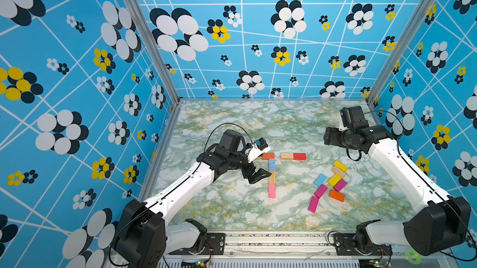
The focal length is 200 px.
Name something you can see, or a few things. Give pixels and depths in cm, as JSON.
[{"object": "pink block", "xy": [271, 187], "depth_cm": 88.5}, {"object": "natural wood block", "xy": [340, 172], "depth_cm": 92.0}, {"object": "orange block", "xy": [332, 193], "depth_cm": 87.9}]
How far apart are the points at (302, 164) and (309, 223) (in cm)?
25.5
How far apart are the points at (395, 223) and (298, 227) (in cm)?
35.7
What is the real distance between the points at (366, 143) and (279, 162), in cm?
47.8
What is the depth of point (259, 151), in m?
0.690
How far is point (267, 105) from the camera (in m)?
1.208
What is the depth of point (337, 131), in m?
0.742
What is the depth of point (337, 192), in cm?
87.7
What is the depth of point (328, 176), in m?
0.911
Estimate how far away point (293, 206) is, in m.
0.843
